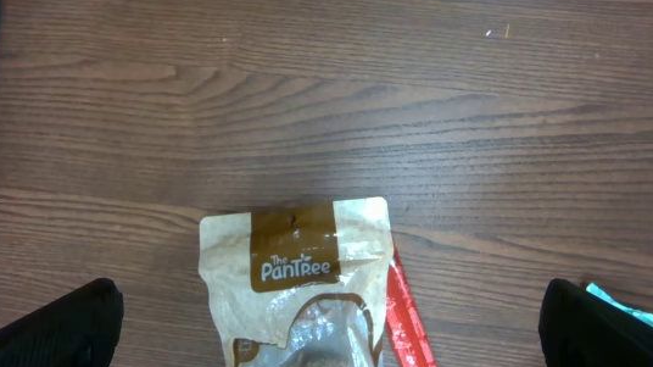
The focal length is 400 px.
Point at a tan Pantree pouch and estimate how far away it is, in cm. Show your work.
Location: (295, 262)
Edge pixels: (208, 288), (385, 288)
Size in pixels = 385 − 208 = 177 px
Real size ≈ 14.1 cm
Distance = focal length × real size ÷ size in pixels = 400 × 14.1 ÷ 177 = 31.9 cm
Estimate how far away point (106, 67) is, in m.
0.353
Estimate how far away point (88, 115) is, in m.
0.349
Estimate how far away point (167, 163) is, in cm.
34.3
